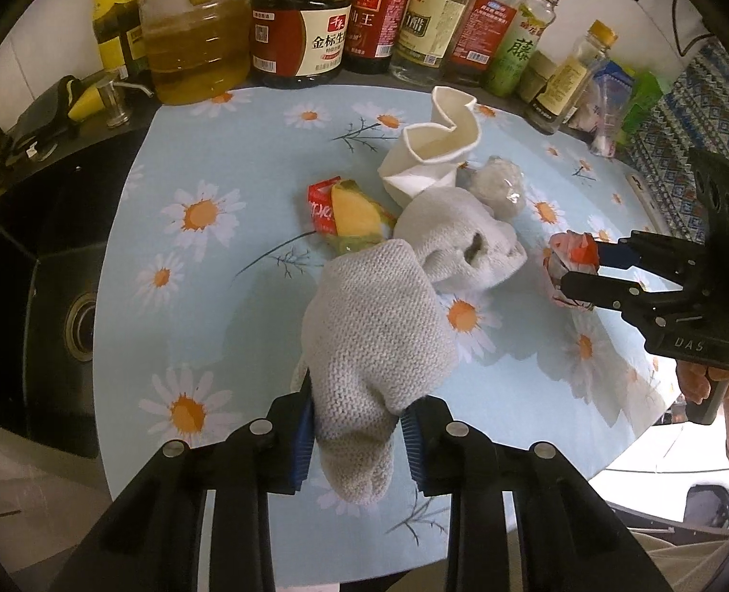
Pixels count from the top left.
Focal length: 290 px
Input: Could you estimate how far the crushed white paper cup at pixel (432,148) is from the camera? Tell me briefly.
Output: Approximately 6 in.
Input: Judge whether the grey knitted cloth at pixel (380,325) lies more than 6.5 in away from the camera. Yes or no?
Output: no
Input: So how far is the crushed white paper cup at pixel (432,148) from the grey knitted cloth at pixel (380,325)? Tell me briefly.
Output: Estimated: 4 in.
Input: Estimate the true distance between the point at (485,194) and the daisy tablecloth at pixel (217,277). Tell me briefly.
Output: Close to 8 in.
Input: Which one is closer up, the point at (485,194) or the daisy tablecloth at pixel (217,277)? Answer in a sentence.
Output: The daisy tablecloth at pixel (217,277) is closer to the camera.
